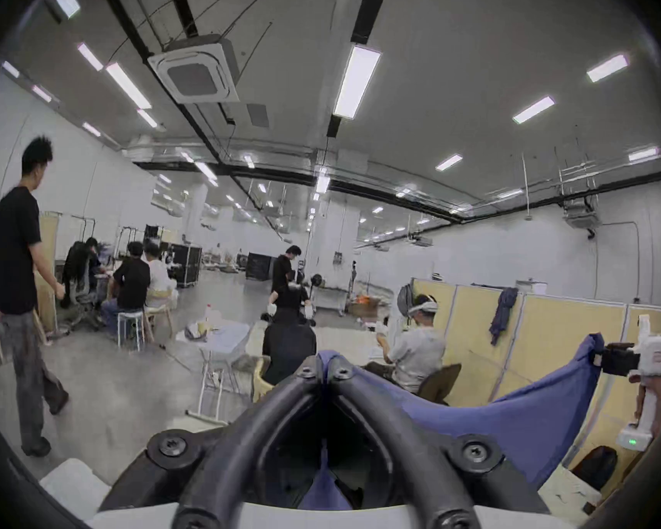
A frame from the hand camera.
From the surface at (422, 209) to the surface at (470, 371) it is 5.6 m.
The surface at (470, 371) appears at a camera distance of 1.7 m.
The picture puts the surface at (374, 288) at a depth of 7.6 m.
